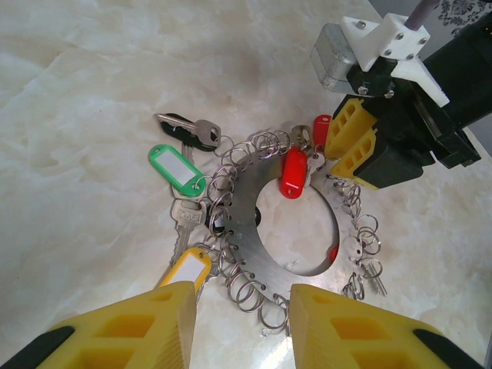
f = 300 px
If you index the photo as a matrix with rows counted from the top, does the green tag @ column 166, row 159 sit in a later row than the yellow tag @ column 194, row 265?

No.

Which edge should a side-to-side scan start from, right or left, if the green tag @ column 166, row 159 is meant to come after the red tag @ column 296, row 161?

Right.

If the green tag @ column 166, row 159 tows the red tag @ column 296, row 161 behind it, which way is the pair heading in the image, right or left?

Left.

